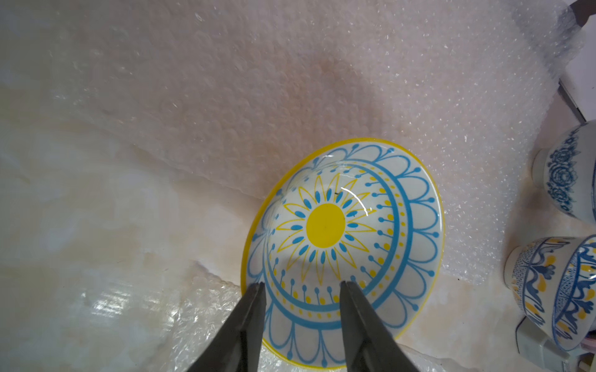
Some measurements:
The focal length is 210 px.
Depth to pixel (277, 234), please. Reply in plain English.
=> From the viewpoint of this photo, pixel (277, 234) is 119 millimeters away.
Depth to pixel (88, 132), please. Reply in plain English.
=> From the viewpoint of this photo, pixel (88, 132) is 107 millimeters away.
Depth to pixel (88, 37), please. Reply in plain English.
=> From the viewpoint of this photo, pixel (88, 37) is 103 millimeters away.
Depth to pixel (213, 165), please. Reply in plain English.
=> From the viewpoint of this photo, pixel (213, 165) is 129 millimeters away.
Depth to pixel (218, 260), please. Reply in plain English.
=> From the viewpoint of this photo, pixel (218, 260) is 137 millimeters away.
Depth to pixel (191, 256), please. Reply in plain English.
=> From the viewpoint of this photo, pixel (191, 256) is 131 millimeters away.
